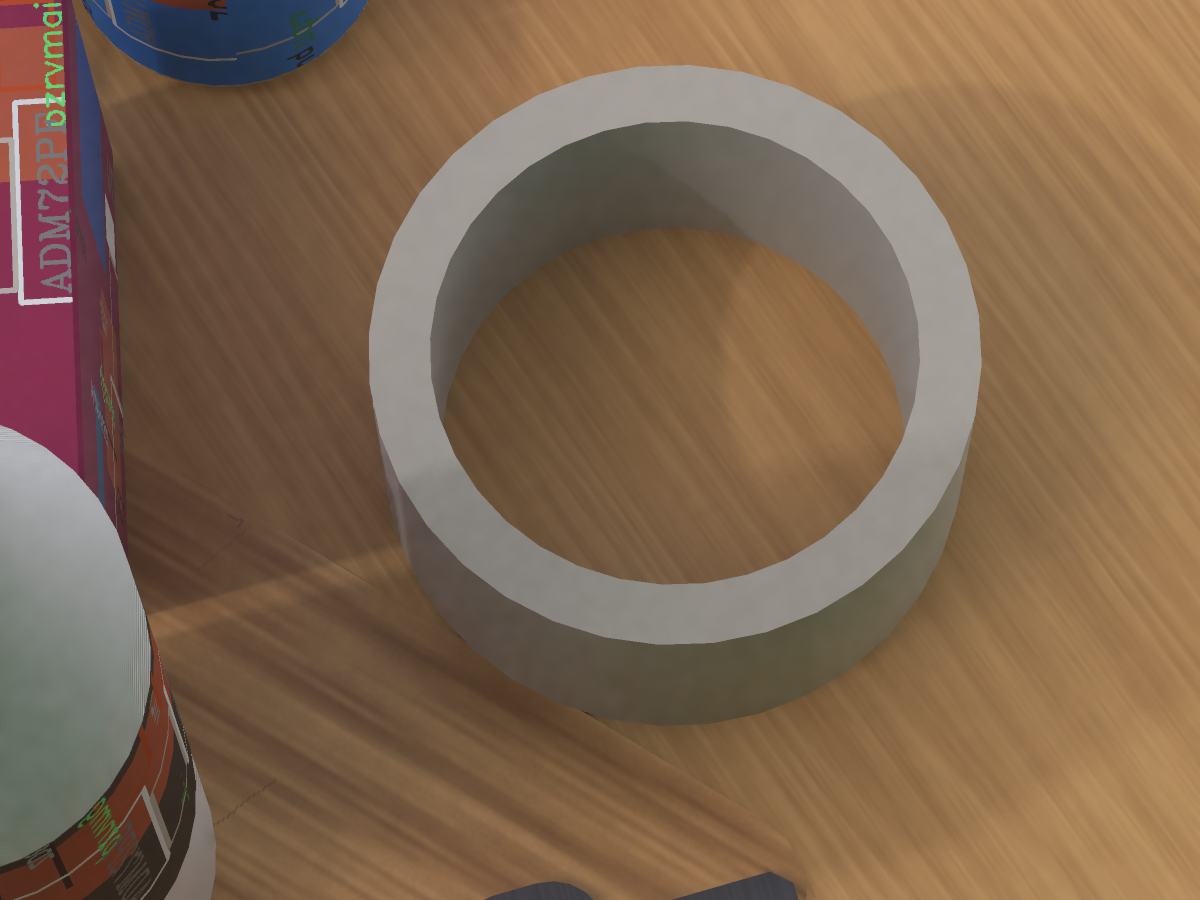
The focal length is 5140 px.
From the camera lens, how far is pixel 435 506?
78.9 cm

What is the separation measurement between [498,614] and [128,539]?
0.07 metres

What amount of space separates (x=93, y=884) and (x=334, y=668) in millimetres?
102

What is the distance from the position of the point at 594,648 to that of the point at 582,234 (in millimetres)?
88

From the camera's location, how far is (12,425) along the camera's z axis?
767 millimetres

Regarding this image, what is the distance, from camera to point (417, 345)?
797mm

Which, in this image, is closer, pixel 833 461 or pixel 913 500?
pixel 913 500

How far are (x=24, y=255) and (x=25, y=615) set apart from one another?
0.409 feet

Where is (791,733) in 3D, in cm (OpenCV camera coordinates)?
(3.1, 4.6, 82.8)

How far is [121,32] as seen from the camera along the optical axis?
2.789 ft

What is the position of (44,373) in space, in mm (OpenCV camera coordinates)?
(-83, -11, 769)

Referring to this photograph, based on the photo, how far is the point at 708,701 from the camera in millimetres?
815

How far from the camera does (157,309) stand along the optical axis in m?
0.85

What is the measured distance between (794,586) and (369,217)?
0.377 ft

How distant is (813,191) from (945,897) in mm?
114

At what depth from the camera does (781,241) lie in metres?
0.85

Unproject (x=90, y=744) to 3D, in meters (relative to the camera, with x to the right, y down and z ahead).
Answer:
(-0.068, 0.039, 0.685)

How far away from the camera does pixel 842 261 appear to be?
83.5cm

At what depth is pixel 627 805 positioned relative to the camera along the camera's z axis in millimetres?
824
